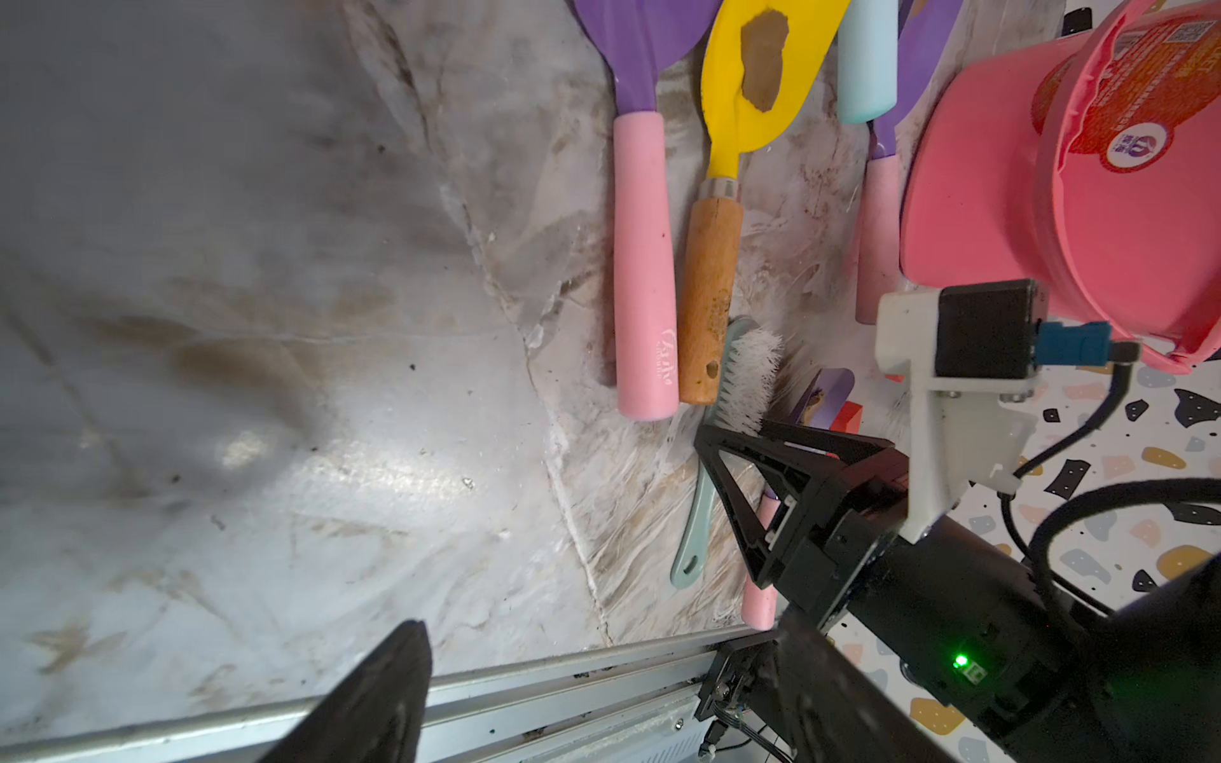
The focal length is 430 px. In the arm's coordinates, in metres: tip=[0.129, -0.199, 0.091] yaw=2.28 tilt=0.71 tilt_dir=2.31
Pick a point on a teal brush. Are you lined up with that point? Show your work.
Teal brush: at (749, 377)
Going straight down, the gripper lands at: (452, 470)
Offset right in the picture ~ 0.170 m
Offset up in the picture ~ -0.011 m (measured parallel to the ground, though from here the point appears above the landing spot)
Picture right, in the arm's axes = (cos(yaw), sin(yaw)) = (cos(2.28), sin(2.28)) = (-0.651, 0.759)
Picture up, in the arm's axes = (-sin(yaw), cos(yaw)) = (-0.759, -0.651)
Move = offset right * picture right + offset up * picture up = 0.170 * (-0.651, 0.759) + (-0.011) * (-0.759, -0.651) = (-0.102, 0.136) m
Target = tip + move = (0.129, -0.199) + (-0.102, 0.136) = (0.027, -0.063) m
Distance to move = sqrt((-0.102)**2 + 0.136**2) = 0.170 m
Lined up (within 0.02 m)? 0.170 >= 0.02, so no
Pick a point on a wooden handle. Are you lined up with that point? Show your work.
Wooden handle: at (710, 297)
Going straight down, the gripper lands at: (452, 470)
Offset right in the picture ~ 0.109 m
Offset up in the picture ~ 0.044 m
Picture right, in the arm's axes = (cos(yaw), sin(yaw)) = (cos(2.28), sin(2.28)) = (-0.651, 0.759)
Picture up, in the arm's axes = (-sin(yaw), cos(yaw)) = (-0.759, -0.651)
Move = offset right * picture right + offset up * picture up = 0.109 * (-0.651, 0.759) + 0.044 * (-0.759, -0.651) = (-0.104, 0.054) m
Target = tip + move = (0.129, -0.199) + (-0.104, 0.054) = (0.025, -0.145) m
Distance to move = sqrt((-0.104)**2 + 0.054**2) = 0.117 m
Lined up (within 0.02 m)? 0.117 >= 0.02, so no
